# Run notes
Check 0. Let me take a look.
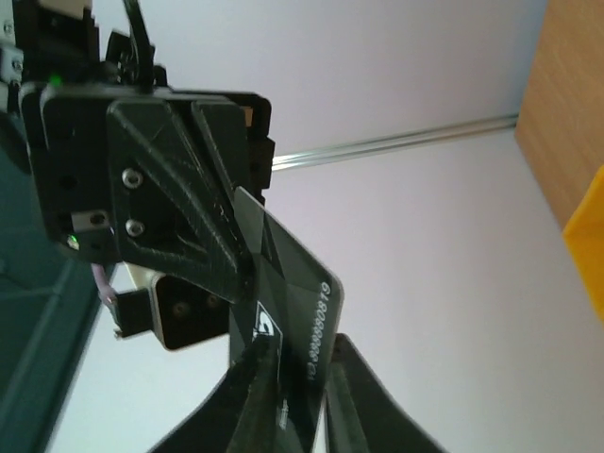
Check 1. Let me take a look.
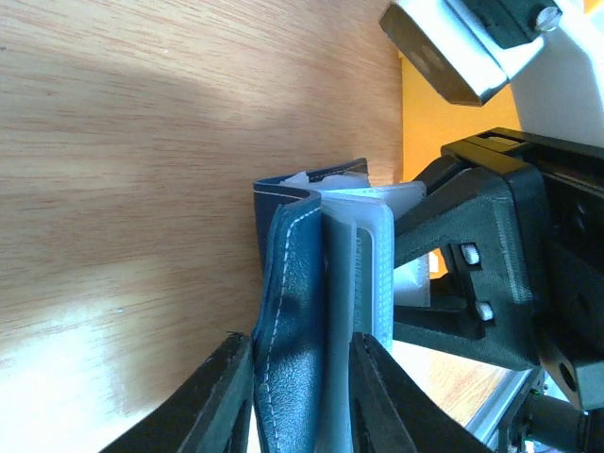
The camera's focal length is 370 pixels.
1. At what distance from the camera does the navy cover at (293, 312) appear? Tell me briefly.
Somewhere near 0.091 metres.
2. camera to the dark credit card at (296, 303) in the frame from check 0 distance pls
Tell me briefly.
About 0.082 metres.
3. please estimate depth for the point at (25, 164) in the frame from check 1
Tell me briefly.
The point at (25, 164) in the frame from check 1 sits about 0.100 metres away.
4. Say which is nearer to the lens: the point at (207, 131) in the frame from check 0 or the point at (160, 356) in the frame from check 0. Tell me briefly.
The point at (207, 131) in the frame from check 0 is nearer the lens.
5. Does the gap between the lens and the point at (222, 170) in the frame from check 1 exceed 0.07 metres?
Yep
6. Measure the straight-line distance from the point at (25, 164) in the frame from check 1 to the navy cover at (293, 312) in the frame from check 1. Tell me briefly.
Straight line: 0.084 metres.
